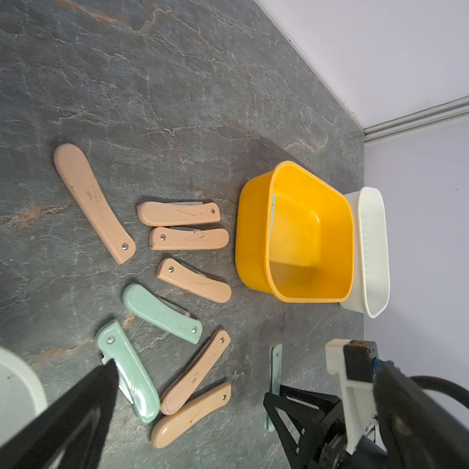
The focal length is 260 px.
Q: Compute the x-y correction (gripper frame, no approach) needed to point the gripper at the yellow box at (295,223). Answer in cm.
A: 9.9 centimetres right, then 10.3 centimetres down
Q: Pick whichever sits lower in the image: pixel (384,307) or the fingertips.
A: the fingertips
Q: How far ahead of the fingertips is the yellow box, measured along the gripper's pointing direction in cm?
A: 34.2 centimetres
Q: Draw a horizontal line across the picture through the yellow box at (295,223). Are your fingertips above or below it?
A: below
